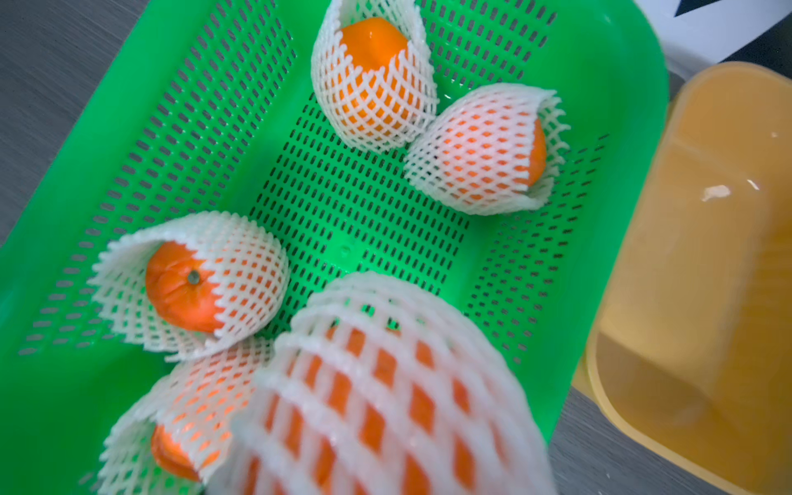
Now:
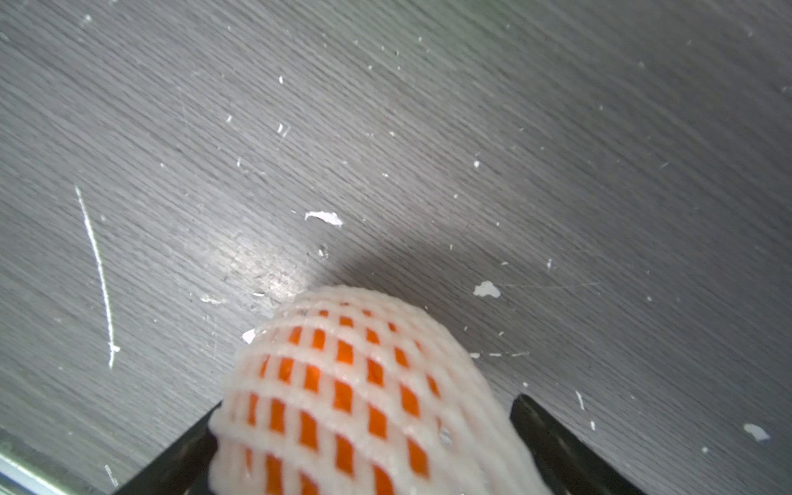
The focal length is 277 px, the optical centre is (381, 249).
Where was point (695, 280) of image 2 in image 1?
out of view
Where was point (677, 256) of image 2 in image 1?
out of view
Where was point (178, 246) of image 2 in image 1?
out of view
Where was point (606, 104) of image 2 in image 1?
out of view
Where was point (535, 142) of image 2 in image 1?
out of view
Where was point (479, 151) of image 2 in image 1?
out of view
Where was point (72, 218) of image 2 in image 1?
out of view
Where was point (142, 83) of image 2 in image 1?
out of view
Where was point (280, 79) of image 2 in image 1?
out of view
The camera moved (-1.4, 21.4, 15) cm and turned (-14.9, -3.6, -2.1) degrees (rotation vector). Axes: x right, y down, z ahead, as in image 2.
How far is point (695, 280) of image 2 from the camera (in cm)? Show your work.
In image 1: out of view, so can't triangulate
Estimated depth: about 11.5 cm
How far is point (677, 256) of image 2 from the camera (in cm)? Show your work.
In image 1: out of view, so can't triangulate
Estimated depth: about 11.4 cm
